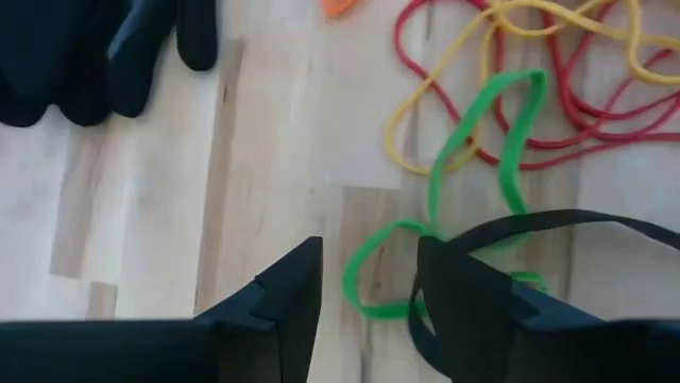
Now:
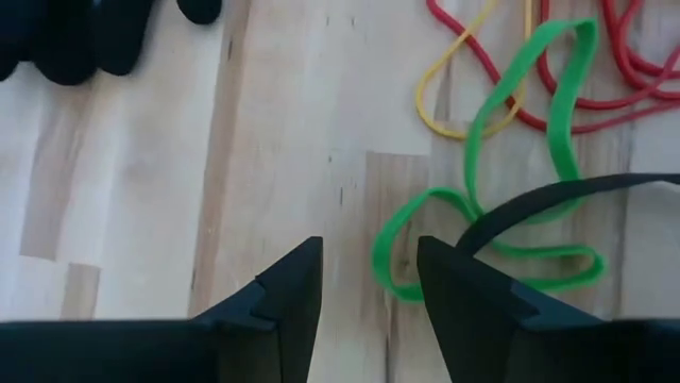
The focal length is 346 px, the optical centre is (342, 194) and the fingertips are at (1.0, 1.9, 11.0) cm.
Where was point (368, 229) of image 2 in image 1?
[343, 256]
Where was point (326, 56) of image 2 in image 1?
[309, 100]
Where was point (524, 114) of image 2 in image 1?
[482, 152]
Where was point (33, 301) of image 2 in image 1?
[61, 313]
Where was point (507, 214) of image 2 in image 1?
[471, 238]
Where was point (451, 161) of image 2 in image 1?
[417, 195]
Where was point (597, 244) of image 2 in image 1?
[547, 272]
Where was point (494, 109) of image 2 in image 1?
[455, 147]
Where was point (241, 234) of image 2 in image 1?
[237, 258]
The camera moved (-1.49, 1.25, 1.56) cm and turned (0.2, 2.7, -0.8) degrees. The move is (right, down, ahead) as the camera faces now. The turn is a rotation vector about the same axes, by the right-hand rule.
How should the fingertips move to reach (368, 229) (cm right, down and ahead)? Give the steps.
In image 1: (343, 256)
Lens distortion: small
Without the rotation = (343, 256) rotated by (-0.2, -2.7, 0.8) degrees = (326, 257)
Shift in x = 326 - 368 = -42 px
Pixels from centre = 326 - 342 = -16 px
Depth = (focal length · move right - pixels from centre · move ahead) / shift = (346 · (-1.49) - (-16) · 1.56) / (-42) = (-515.54 - (-24.96)) / (-42) = -490.58 / (-42) = 11.7 cm
Right of the camera = (x - centre x) · depth / focal length = (368 - 342) · 11.7 / 346 = 0.9 cm
Down from the camera = (y - centre y) · depth / focal length = (229 - 194) · 11.7 / 346 = 1.2 cm
Offset = (right, down, depth) - fingertips = (0.9, 1.2, 11.7) - (1.0, 1.9, 11.0) = (-0.1, -0.7, 0.7) cm
Between the fingers? maybe
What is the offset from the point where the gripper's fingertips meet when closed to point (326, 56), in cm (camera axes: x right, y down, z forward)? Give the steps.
In image 1: (309, 100)
Lens distortion: small
Without the rotation = (309, 100) rotated by (-0.2, -2.7, 0.8) degrees = (294, 100)
Shift in y = 100 - 56 = 44 px
Pixels from centre = 100 - 194 = -94 px
Depth = (focal length · move down - pixels from centre · move ahead) / shift = (346 · 1.25 - (-94) · 1.56) / 44 = (432.5 - (-146.64)) / 44 = 579.14 / 44 = 13.2 cm
Right of the camera = (x - centre x) · depth / focal length = (326 - 342) · 13.2 / 346 = -0.6 cm
Down from the camera = (y - centre y) · depth / focal length = (56 - 194) · 13.2 / 346 = -5.3 cm
Offset = (right, down, depth) - fingertips = (-0.6, -5.3, 13.2) - (1.0, 1.9, 11.0) = (-1.6, -7.2, 2.2) cm
Between the fingers? no
